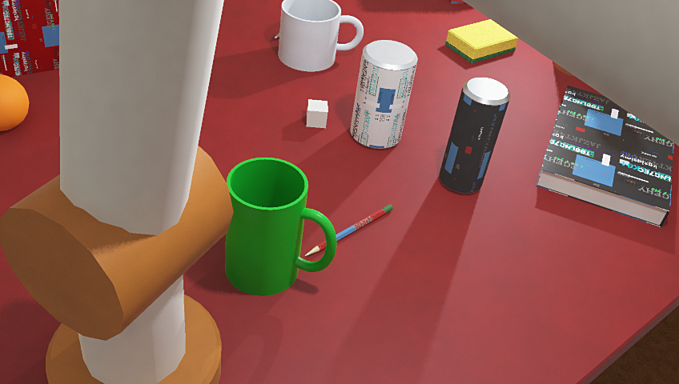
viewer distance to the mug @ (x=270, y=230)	635 millimeters
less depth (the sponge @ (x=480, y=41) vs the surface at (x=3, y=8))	The surface at (x=3, y=8)
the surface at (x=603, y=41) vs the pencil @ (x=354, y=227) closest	The surface at (x=603, y=41)
